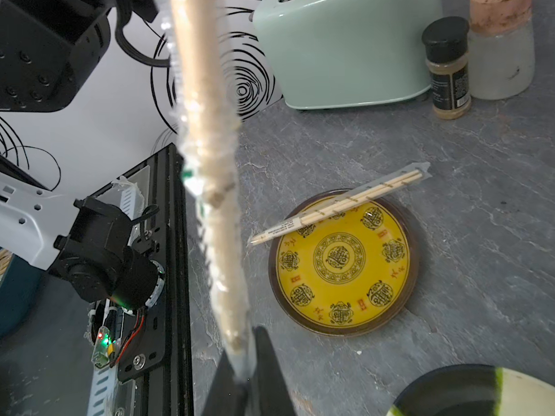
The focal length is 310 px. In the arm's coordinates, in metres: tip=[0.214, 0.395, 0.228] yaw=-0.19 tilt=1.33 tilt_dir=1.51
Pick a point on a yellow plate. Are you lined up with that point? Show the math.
Yellow plate: at (343, 267)
Going straight down, the gripper lands: below the picture
Offset right in the picture ≈ 0.003 m
Offset up in the picture ≈ 0.134 m
Picture right, in the arm's axes = (cos(yaw), sin(yaw)) = (cos(-0.19), sin(-0.19)) = (0.982, -0.189)
Picture up, in the arm's axes = (-sin(yaw), cos(yaw)) = (0.189, 0.982)
Move = offset right * picture right + offset up * picture up = 0.003 * (0.982, -0.189) + 0.134 * (0.189, 0.982) = (0.028, 0.131) m
New position = tip + move = (0.214, 0.395) + (0.028, 0.131) = (0.242, 0.526) m
Length of the move = sqrt(0.028^2 + 0.131^2) = 0.134 m
Lined up (within 0.02 m)? 0.134 >= 0.02, so no
